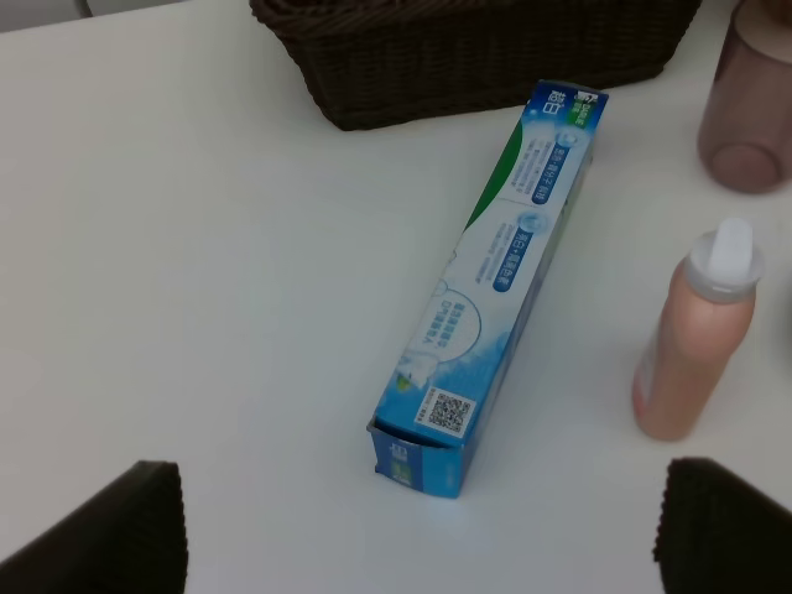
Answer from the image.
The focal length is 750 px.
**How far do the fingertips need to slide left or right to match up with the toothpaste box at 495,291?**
Right: 4.0 cm

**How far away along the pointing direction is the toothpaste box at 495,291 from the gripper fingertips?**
About 22.0 cm

